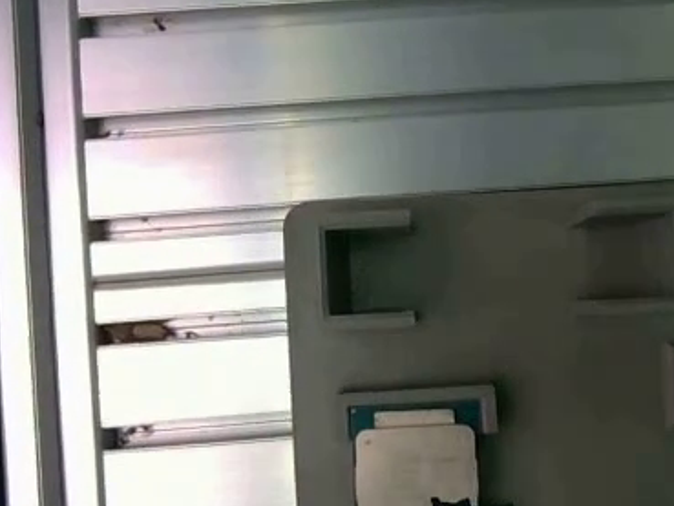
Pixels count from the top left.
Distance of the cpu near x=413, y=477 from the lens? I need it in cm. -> I'd say 25.4 cm.
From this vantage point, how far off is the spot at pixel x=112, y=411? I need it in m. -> 0.287 m from the camera.
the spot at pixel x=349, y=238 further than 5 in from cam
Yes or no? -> yes
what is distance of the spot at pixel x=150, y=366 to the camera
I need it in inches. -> Roughly 11.3 in from the viewpoint.
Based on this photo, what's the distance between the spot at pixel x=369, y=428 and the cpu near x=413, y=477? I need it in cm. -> 2.3 cm or so.
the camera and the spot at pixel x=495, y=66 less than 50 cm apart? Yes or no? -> yes
